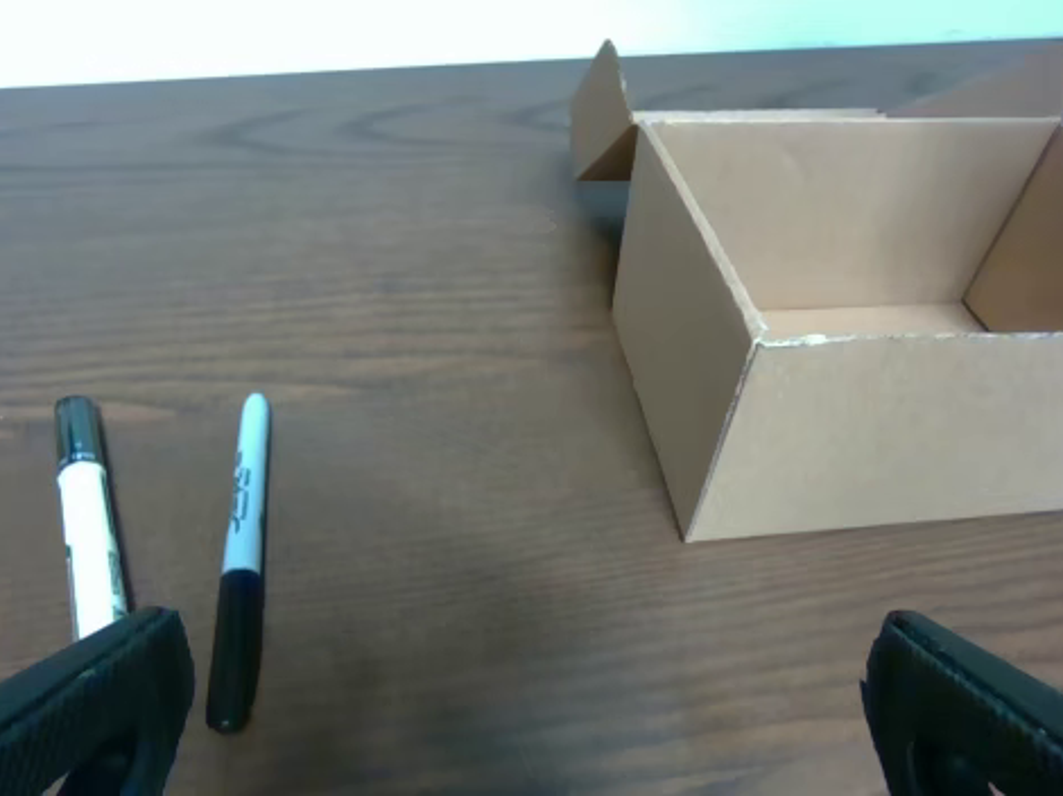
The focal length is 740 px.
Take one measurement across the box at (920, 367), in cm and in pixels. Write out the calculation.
True size ≈ 17.2 cm
Edges: (899, 110), (933, 518)
Size in pixels = √((933 - 899)² + (518 - 110)²) = 409 px
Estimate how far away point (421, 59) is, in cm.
58.0
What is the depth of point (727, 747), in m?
0.219
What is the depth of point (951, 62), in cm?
63.8
